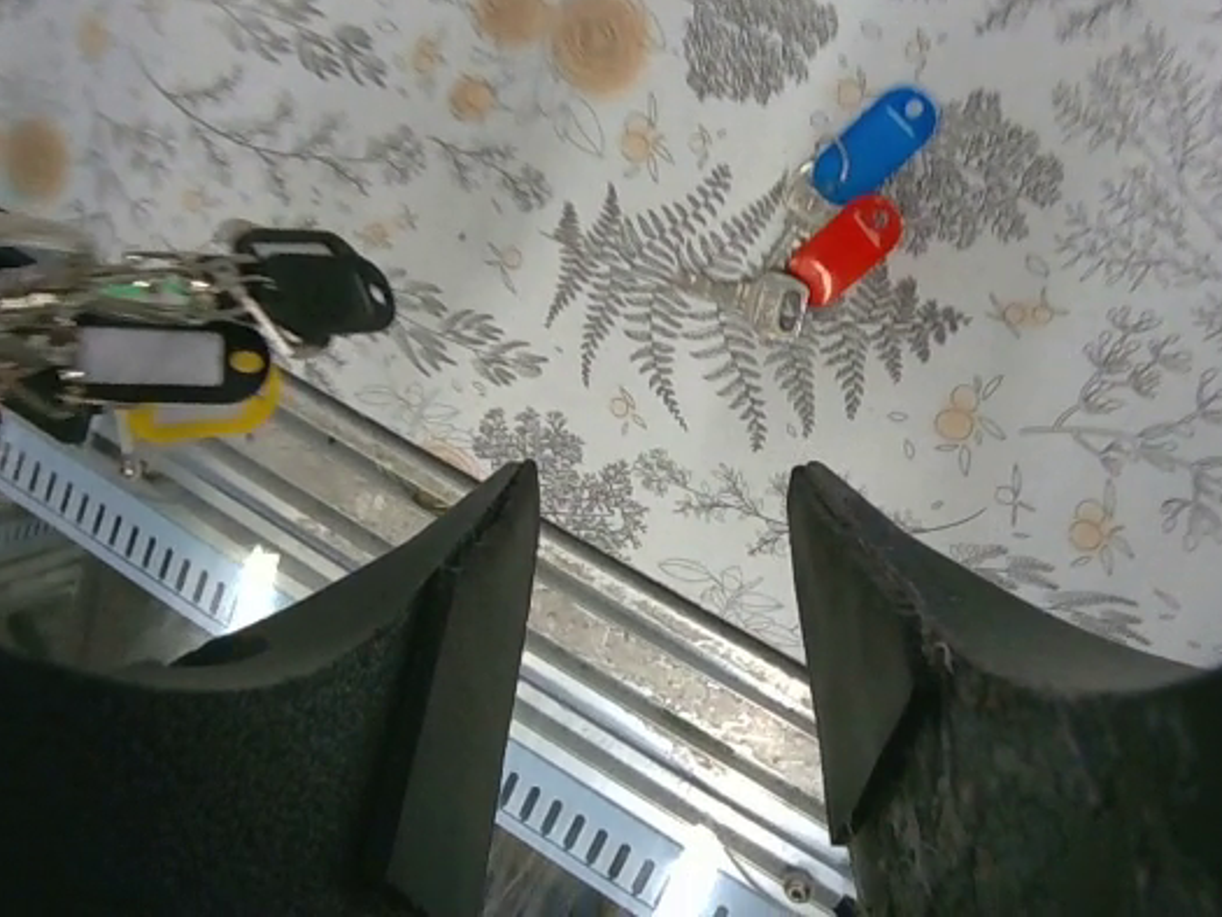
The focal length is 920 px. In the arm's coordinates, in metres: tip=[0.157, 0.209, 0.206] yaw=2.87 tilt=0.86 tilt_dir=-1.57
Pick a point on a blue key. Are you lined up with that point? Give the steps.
Blue key: at (890, 131)
Going straight down, the gripper lands at: (832, 388)
Gap right in the image ≈ 0.021 m
Gap up in the image ≈ 0.090 m
Image right, in the arm's axes = (cos(yaw), sin(yaw)) = (cos(2.87), sin(2.87)) = (-0.963, 0.268)
Image up, in the arm's axes = (-sin(yaw), cos(yaw)) = (-0.268, -0.963)
Move = gap right × image right + gap up × image up = 0.021 × (-0.963, 0.268) + 0.090 × (-0.268, -0.963) = (-0.044, -0.081) m
New position = tip + move = (0.157, 0.209) + (-0.044, -0.081) = (0.113, 0.128) m
Length of the move = √((-0.044)² + (-0.081)²) = 0.092 m
Lined up (within 0.02 m)? 0.092 ≥ 0.02, so no
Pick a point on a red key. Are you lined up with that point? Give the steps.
Red key: at (860, 236)
Going straight down, the gripper lands at: (832, 388)
Gap right in the image ≈ 0.011 m
Gap up in the image ≈ 0.053 m
Image right, in the arm's axes = (cos(yaw), sin(yaw)) = (cos(2.87), sin(2.87)) = (-0.963, 0.268)
Image up, in the arm's axes = (-sin(yaw), cos(yaw)) = (-0.268, -0.963)
Move = gap right × image right + gap up × image up = 0.011 × (-0.963, 0.268) + 0.053 × (-0.268, -0.963) = (-0.025, -0.048) m
New position = tip + move = (0.157, 0.209) + (-0.025, -0.048) = (0.132, 0.161) m
Length of the move = √((-0.025)² + (-0.048)²) = 0.054 m
Lined up (within 0.02 m)? 0.054 ≥ 0.02, so no
